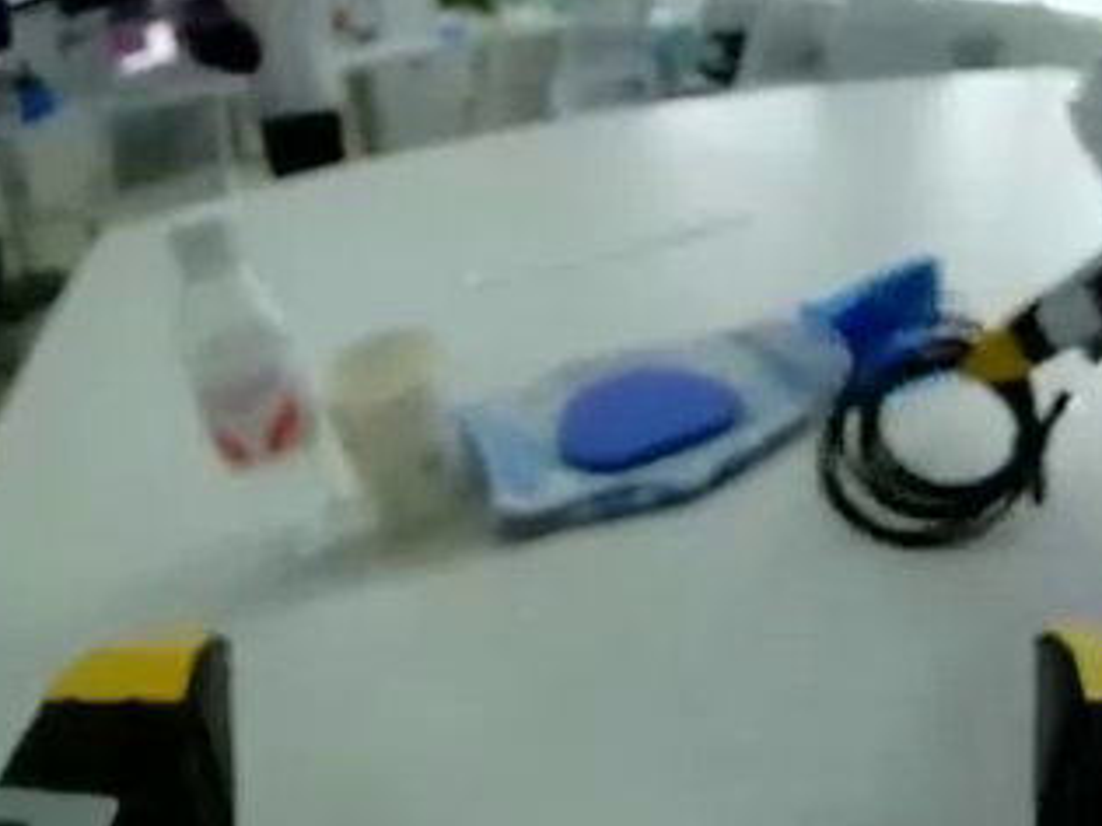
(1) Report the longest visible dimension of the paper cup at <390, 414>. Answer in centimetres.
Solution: 9.8 cm
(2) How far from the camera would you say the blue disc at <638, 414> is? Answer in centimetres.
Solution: 41.9 cm
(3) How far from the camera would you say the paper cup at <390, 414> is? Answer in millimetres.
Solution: 326 mm
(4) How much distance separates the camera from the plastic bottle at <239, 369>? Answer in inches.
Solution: 11.5 in
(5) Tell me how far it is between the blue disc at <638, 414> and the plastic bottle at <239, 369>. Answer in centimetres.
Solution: 21.8 cm
